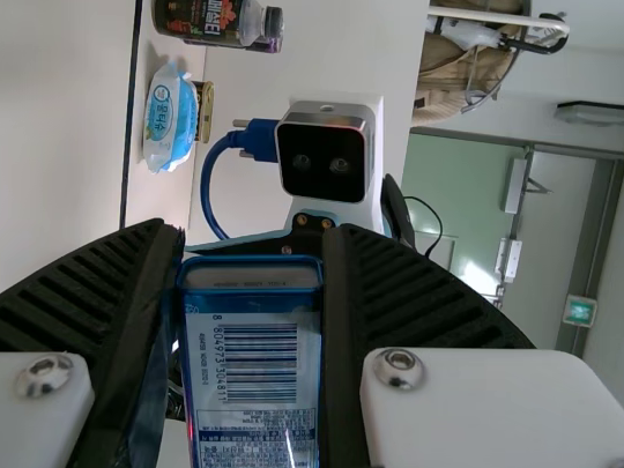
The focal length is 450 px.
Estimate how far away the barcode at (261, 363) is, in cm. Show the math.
True size ~ 1.7 cm
Opposite edges: (225, 364), (297, 363)
Size in the image = sqrt((297 - 225)**2 + (364 - 363)**2) = 72 px
Distance from the camera = focal length * true size / size in the image = 450 * 1.7 / 72 = 10.6 cm
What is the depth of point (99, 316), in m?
0.084
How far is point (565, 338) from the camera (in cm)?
272.7
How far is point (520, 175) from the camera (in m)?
2.598
